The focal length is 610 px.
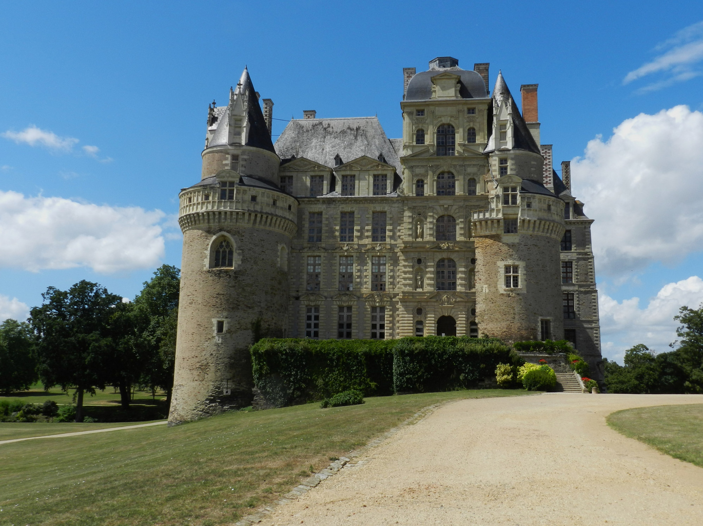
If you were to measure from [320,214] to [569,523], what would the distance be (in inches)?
1353

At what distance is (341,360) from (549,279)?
13.9m

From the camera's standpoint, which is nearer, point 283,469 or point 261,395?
point 283,469

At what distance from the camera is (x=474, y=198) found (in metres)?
41.2

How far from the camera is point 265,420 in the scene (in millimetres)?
27875

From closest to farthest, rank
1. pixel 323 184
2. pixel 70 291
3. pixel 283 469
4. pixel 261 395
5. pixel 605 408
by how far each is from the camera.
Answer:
1. pixel 283 469
2. pixel 605 408
3. pixel 261 395
4. pixel 323 184
5. pixel 70 291

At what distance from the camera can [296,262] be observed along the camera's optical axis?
4250cm

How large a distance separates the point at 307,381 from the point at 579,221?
24.6 metres

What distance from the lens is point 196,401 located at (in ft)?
121

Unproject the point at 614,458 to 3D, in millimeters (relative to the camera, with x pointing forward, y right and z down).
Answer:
(14133, 6095, 4536)

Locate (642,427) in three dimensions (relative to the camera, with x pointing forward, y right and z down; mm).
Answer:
(17828, 8500, 4810)

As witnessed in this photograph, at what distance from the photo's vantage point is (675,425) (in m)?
17.9

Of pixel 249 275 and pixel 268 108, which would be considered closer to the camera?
pixel 249 275

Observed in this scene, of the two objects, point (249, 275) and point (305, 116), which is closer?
point (249, 275)

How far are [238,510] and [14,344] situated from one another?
76.1m

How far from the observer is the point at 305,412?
2820 centimetres

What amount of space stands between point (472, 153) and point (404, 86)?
8018 mm

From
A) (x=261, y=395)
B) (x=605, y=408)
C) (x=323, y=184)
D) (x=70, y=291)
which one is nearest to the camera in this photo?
(x=605, y=408)

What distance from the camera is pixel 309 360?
36.6 meters

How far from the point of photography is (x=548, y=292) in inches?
1491

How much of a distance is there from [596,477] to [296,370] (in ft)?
83.3

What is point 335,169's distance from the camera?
43.5m

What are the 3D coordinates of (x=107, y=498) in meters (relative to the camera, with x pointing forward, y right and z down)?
(13.34, -5.33, 5.16)
